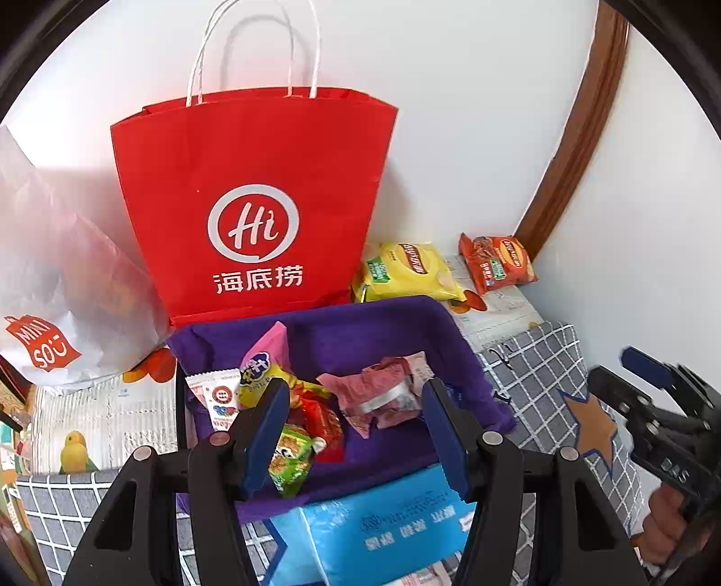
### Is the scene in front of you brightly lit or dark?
Brightly lit

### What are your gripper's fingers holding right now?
Nothing, they look empty

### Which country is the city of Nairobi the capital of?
Kenya

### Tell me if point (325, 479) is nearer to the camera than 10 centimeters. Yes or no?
no

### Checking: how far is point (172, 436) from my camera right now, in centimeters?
about 21.4 centimeters

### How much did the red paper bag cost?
I can't tell from the photo

